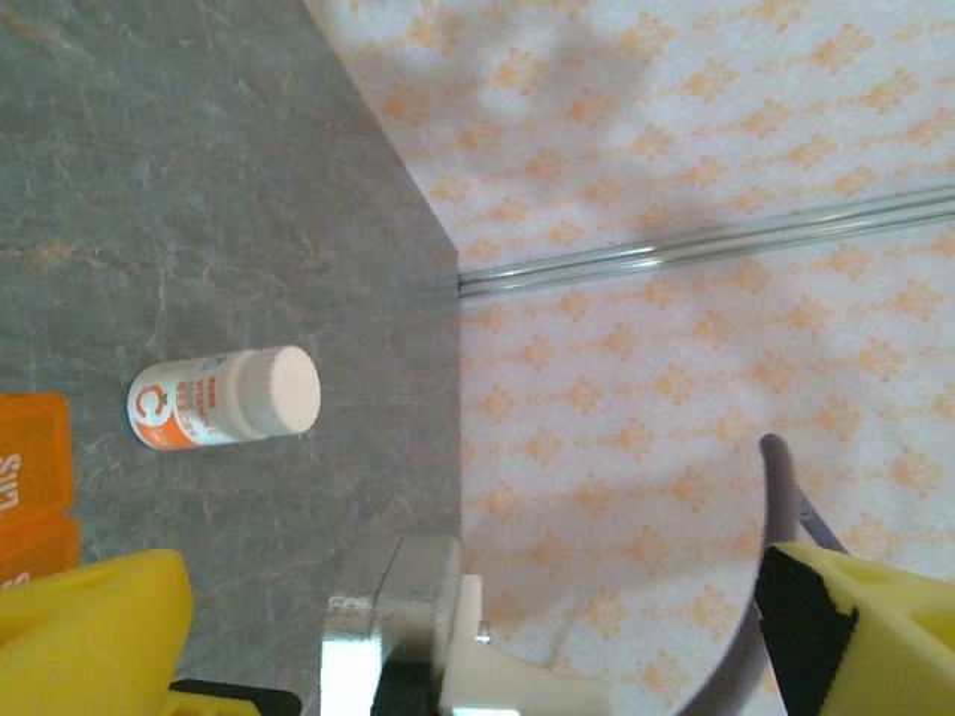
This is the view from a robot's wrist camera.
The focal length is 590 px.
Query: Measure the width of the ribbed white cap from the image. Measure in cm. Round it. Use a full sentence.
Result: A grasp on the ribbed white cap requires a jaw opening of about 4 cm.
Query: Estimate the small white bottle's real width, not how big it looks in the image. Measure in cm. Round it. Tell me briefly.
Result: Edge to edge, the small white bottle spans 4 cm.
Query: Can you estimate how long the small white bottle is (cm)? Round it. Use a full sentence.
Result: The longest visible dimension of the small white bottle is 9 cm.
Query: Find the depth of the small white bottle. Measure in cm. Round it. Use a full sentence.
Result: The camera depth at the small white bottle is 26 cm.
